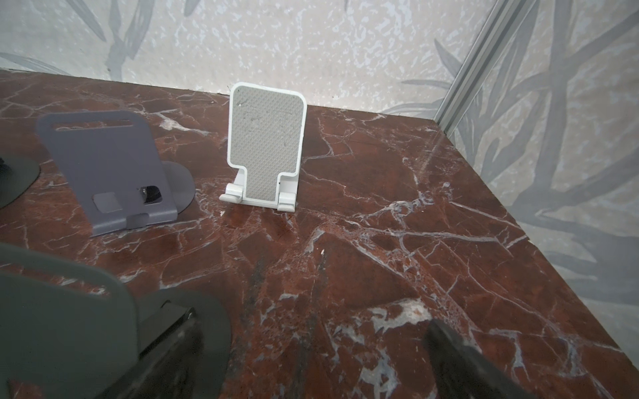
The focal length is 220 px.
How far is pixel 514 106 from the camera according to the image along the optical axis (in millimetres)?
337

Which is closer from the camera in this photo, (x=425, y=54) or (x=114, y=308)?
(x=114, y=308)

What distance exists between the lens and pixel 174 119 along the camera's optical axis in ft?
1.008

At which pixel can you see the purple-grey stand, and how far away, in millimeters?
[103, 166], 157 millimeters

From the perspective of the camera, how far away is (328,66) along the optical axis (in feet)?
1.288

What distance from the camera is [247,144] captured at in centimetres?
20.1

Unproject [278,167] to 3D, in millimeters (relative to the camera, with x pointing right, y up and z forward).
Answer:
(-30, 29, 208)

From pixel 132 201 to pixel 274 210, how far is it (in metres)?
0.115

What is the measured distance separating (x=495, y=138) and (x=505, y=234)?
184mm

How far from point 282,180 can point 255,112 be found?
6.9 centimetres

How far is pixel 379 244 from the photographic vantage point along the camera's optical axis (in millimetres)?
220

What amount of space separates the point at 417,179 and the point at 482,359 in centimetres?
25.7

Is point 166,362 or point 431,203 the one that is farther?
point 431,203

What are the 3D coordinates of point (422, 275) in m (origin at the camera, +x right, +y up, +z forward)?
(0.101, -0.063, 0.206)

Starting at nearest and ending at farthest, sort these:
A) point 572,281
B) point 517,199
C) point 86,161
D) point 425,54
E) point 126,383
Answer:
point 126,383
point 86,161
point 572,281
point 517,199
point 425,54

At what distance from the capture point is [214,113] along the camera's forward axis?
1.088 feet

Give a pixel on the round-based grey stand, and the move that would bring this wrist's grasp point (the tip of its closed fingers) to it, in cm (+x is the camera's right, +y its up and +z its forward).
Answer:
(69, 311), offset (-7.2, 1.9, -2.6)

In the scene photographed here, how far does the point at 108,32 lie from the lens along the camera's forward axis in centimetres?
34.2

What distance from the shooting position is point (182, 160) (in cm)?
25.7
